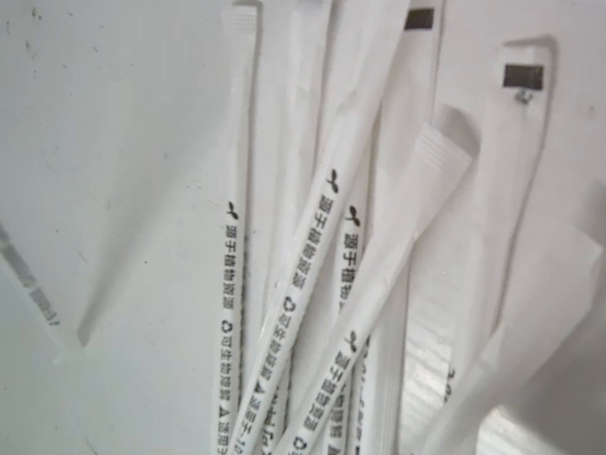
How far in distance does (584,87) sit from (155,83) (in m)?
0.152

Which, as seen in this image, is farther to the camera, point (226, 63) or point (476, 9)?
point (226, 63)

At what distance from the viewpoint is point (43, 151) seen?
0.835 feet

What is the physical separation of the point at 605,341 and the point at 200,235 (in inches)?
5.38

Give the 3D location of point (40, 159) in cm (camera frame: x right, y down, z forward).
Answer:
(-11.7, -3.0, 25.7)

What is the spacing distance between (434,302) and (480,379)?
2.1 centimetres

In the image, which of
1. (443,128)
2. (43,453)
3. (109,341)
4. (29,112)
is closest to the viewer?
(443,128)

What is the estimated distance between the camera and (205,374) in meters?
0.186

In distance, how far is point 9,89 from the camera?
27.3cm

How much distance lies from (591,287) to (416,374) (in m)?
0.052

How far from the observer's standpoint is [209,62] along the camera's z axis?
0.168 meters

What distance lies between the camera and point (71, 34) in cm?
22.8

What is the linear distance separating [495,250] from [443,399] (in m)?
0.040

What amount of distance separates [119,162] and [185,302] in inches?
2.43

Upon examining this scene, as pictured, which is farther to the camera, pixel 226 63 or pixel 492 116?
pixel 226 63

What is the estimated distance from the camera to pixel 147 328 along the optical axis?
0.209m

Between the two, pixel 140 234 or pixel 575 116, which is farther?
pixel 140 234

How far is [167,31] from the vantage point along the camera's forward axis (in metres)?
0.182

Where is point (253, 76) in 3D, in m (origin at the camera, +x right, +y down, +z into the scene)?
(-0.013, -0.044, 0.155)

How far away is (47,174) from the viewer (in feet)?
0.833

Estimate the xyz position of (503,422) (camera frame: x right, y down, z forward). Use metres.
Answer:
(0.049, 0.045, 0.106)

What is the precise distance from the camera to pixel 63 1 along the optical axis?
230 mm

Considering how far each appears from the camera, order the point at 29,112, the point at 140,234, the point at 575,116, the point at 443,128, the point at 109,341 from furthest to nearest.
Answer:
the point at 29,112, the point at 109,341, the point at 140,234, the point at 443,128, the point at 575,116
